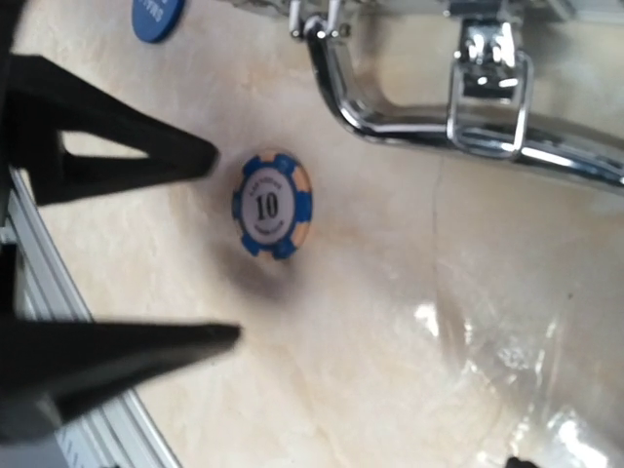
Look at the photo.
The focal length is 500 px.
Check whether the distance from the camera to pixel x=117, y=307 is below 18 inches. Answer yes or no.
Answer: yes
I'd like the distance from the camera to pixel x=509, y=150. No need to be exact. Use a full sentence.
Answer: As far as I can tell, pixel x=509, y=150 is 4 inches from the camera.
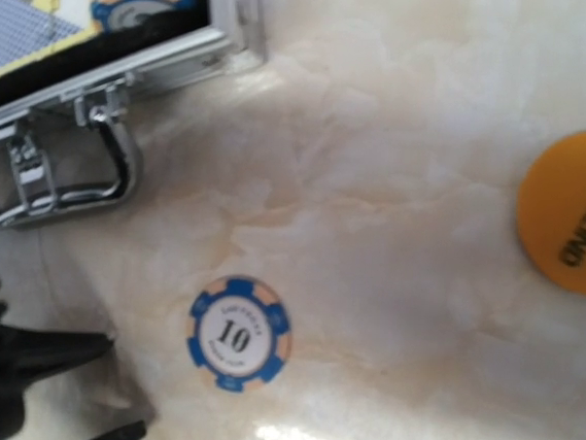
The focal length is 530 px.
Check whether the distance from the camera to pixel x=163, y=120 is below 4 inches. Answer yes or no.
Answer: no
I'd like the distance from the camera to pixel x=490, y=36. No need to be exact. Use a full sentence.
Answer: As far as I can tell, pixel x=490, y=36 is 6 inches from the camera.
